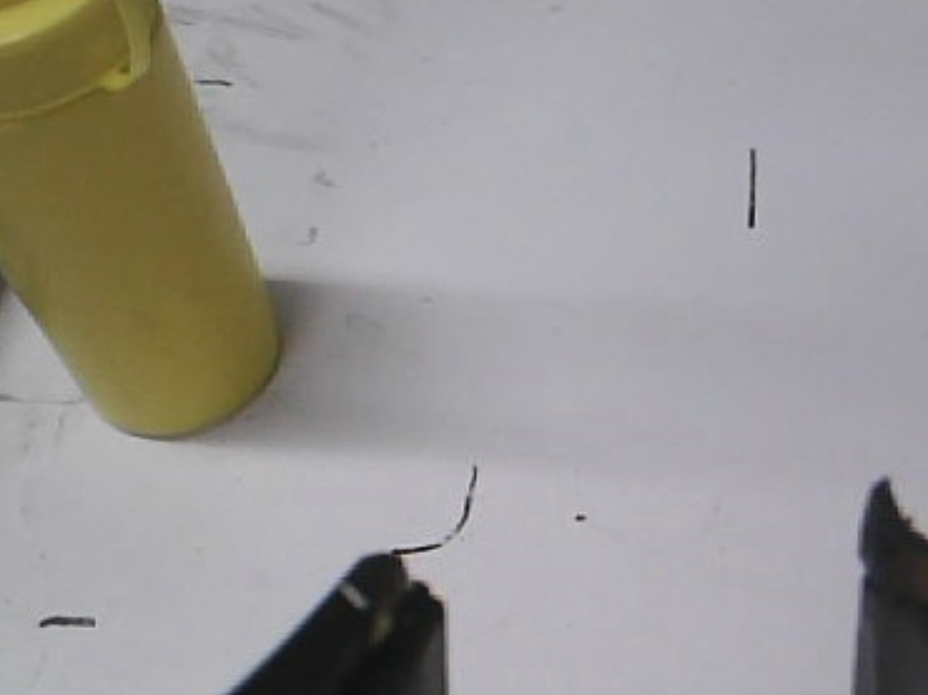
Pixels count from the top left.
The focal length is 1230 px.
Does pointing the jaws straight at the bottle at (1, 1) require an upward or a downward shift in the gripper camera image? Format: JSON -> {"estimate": "up"}
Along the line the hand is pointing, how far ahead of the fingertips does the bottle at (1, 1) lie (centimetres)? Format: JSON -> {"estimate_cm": 16}
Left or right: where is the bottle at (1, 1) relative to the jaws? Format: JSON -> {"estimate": "left"}
